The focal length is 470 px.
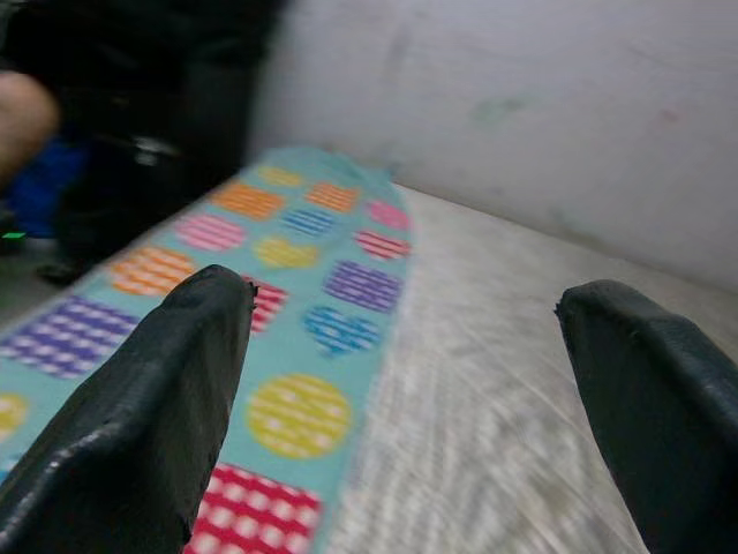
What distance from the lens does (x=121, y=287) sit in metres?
0.705

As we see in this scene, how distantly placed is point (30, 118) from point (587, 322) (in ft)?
3.313

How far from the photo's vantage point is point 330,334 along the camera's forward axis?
73.2cm

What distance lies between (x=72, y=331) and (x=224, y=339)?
2.110 ft

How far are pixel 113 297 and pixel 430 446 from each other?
0.495 meters

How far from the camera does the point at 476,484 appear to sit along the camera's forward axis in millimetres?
569

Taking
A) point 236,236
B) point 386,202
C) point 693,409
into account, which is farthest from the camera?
point 386,202

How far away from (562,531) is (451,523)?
5.36 inches

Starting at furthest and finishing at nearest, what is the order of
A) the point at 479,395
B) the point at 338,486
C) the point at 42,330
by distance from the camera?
1. the point at 479,395
2. the point at 42,330
3. the point at 338,486

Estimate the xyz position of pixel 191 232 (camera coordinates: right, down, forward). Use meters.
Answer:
(-0.330, -0.074, 0.869)

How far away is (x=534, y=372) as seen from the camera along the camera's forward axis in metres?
0.784

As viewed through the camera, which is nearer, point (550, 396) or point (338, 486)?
point (338, 486)

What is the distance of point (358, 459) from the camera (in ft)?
1.826

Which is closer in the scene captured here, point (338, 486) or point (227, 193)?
point (338, 486)

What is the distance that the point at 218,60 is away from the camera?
1.034 m

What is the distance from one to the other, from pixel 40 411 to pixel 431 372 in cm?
49.8

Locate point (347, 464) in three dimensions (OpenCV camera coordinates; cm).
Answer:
(-2.6, 22.3, 54.6)

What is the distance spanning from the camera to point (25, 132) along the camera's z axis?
82.2cm

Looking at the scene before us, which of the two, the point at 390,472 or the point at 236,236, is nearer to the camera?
the point at 390,472

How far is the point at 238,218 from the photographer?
95.1cm

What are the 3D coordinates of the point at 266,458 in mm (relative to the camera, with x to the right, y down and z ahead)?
(-116, 209, 526)

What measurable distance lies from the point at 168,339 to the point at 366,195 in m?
1.150

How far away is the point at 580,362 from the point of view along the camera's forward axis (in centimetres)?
9.7
